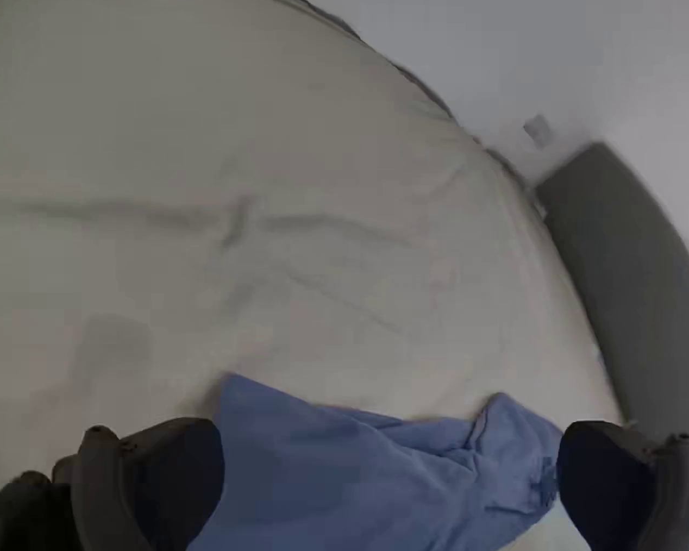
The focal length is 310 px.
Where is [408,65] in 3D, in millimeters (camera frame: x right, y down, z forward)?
(224, -834, 1021)

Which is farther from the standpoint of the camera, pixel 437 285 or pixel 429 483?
pixel 437 285

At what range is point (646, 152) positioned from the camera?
862mm

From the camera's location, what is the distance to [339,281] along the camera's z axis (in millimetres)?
269

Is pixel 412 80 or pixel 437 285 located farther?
pixel 412 80

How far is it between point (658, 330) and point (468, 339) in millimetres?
949

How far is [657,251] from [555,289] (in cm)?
58.2

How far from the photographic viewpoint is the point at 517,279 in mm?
536

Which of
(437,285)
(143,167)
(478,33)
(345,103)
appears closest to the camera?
(143,167)

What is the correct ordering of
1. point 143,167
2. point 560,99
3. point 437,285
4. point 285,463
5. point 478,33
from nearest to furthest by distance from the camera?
point 285,463 → point 143,167 → point 437,285 → point 478,33 → point 560,99

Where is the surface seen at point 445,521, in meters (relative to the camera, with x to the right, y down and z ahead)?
(0.075, 0.208, 0.196)

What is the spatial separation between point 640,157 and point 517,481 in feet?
5.028

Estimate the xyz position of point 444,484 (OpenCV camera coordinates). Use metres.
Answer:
(0.079, 0.181, 0.216)

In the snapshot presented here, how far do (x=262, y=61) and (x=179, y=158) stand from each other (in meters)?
0.276

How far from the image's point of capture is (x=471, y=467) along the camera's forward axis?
0.241 m

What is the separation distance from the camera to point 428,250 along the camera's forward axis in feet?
1.267

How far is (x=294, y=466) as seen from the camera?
0.164 m

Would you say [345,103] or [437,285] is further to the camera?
[345,103]

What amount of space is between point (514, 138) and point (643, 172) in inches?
25.55

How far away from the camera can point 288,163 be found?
307mm

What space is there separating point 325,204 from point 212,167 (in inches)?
4.62

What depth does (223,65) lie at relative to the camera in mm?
329

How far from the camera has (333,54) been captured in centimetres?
57.5
